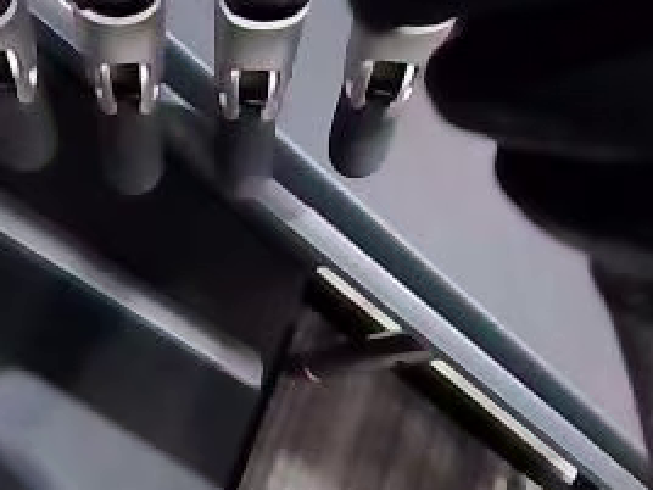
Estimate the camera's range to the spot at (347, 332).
84.4cm
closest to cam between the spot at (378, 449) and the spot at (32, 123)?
The spot at (32, 123)
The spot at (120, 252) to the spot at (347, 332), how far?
36.0cm
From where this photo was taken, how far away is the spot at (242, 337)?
59.3cm
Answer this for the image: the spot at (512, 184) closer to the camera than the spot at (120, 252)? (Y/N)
Y
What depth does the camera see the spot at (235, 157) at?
15.8cm
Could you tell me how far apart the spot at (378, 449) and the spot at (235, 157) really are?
73.4cm
